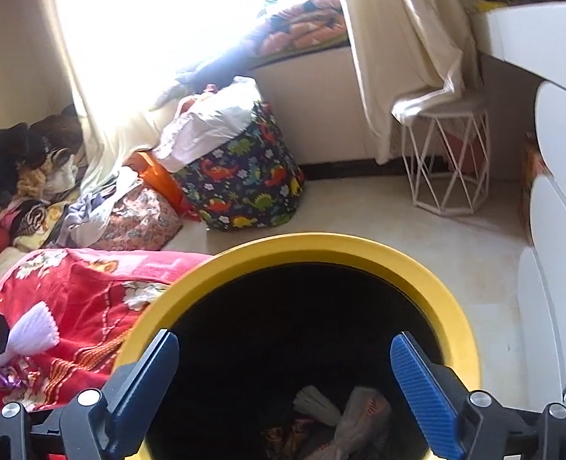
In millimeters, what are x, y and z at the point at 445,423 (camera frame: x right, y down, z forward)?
(44, 51, 62)

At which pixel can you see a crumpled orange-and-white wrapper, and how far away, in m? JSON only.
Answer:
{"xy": [336, 446], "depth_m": 0.295}

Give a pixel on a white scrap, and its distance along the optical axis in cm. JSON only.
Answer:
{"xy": [312, 399], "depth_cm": 36.6}

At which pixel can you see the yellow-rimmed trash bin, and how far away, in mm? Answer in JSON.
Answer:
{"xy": [297, 245], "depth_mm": 288}

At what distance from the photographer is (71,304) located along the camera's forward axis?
1.155 feet

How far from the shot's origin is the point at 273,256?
29.0 cm

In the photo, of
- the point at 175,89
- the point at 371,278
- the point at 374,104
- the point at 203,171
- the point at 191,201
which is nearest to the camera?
the point at 371,278

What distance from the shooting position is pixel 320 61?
3.875ft

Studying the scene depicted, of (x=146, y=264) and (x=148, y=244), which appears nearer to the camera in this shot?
(x=146, y=264)

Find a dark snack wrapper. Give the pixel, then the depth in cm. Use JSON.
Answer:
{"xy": [287, 438], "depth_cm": 33.9}

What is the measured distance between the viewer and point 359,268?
263 mm

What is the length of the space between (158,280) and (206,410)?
164mm

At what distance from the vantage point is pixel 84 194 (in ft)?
4.71

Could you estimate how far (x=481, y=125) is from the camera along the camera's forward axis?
0.86 metres

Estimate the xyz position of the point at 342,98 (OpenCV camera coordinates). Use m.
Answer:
(0.260, -0.582, 1.248)

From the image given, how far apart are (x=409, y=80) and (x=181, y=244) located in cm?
127.6

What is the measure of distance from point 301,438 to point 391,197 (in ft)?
3.61

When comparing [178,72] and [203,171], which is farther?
[178,72]

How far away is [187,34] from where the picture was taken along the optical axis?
1481 millimetres

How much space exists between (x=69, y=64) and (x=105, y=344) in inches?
73.50

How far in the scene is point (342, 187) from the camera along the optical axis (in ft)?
4.69
